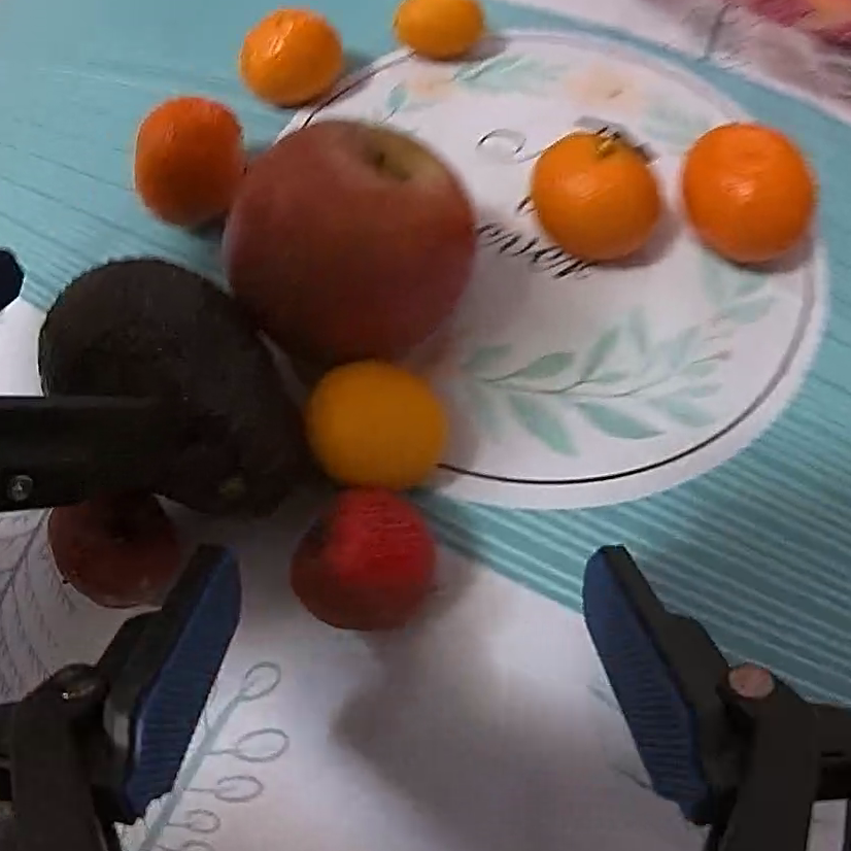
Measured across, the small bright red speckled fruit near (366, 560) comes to 3.2 cm.
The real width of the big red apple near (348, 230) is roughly 6.2 cm.
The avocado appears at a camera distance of 13.1 cm.
